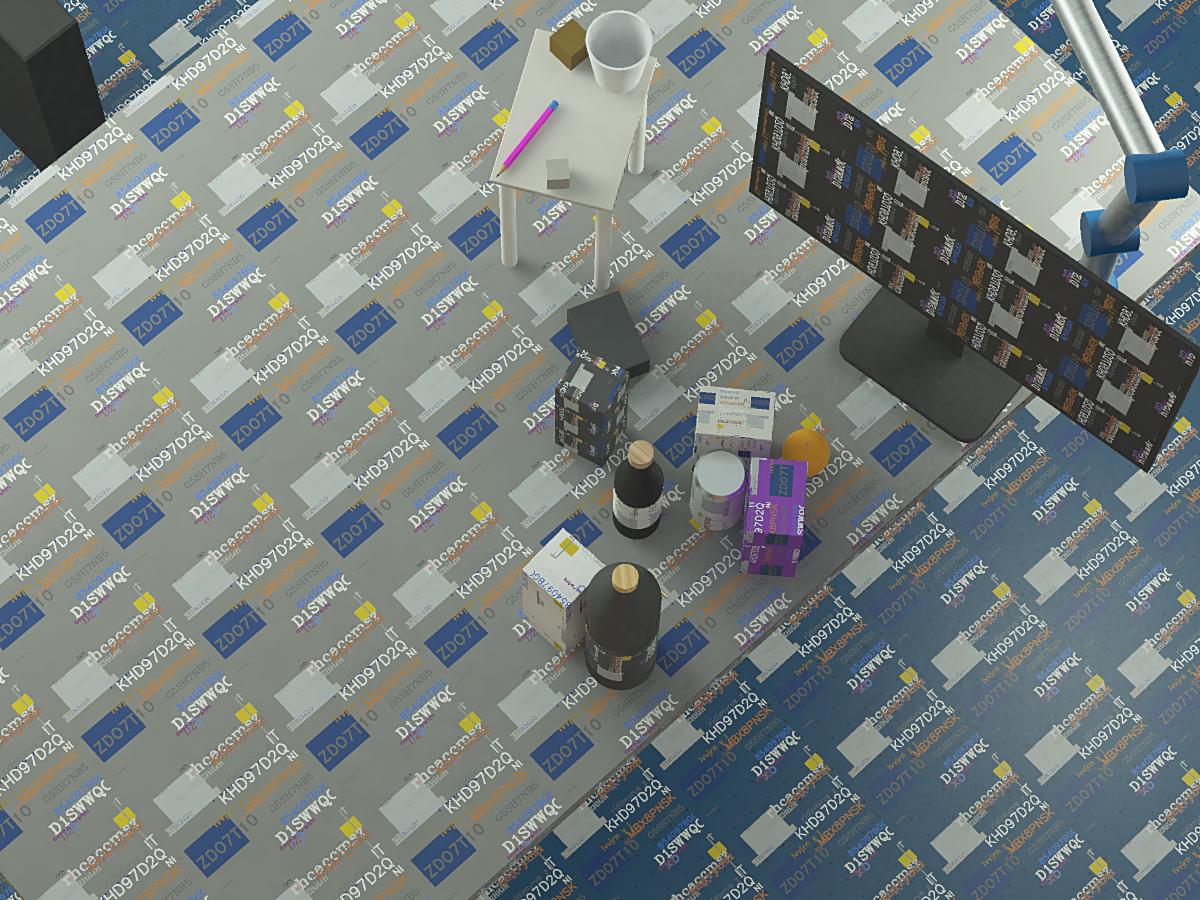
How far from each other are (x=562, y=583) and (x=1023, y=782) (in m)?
1.309

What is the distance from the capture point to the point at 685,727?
495.8 centimetres

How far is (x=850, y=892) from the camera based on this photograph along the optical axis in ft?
15.984

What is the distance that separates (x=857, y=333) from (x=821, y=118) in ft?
1.343

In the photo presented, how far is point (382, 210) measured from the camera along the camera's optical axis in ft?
13.929

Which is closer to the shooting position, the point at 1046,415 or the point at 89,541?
the point at 89,541

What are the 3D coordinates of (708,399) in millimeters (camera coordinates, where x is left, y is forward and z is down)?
(-132, 3988, -61)

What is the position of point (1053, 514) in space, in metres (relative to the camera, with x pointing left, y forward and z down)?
(-0.702, 5.085, 0.100)

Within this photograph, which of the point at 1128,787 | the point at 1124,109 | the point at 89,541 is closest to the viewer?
the point at 1124,109

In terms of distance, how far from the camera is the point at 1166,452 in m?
5.123

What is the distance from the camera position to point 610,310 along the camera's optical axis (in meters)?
4.156

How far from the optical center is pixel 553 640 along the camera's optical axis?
13.196 feet

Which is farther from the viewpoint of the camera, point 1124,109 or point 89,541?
point 89,541

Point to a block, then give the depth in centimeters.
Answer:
(557,174), 393.2 centimeters

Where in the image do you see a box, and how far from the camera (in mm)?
[591, 407], 3953 mm

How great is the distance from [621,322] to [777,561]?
1.231 feet

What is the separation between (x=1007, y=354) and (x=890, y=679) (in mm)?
1058

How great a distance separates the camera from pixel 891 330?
13.729 feet

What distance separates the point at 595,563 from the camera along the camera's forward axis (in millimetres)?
3878
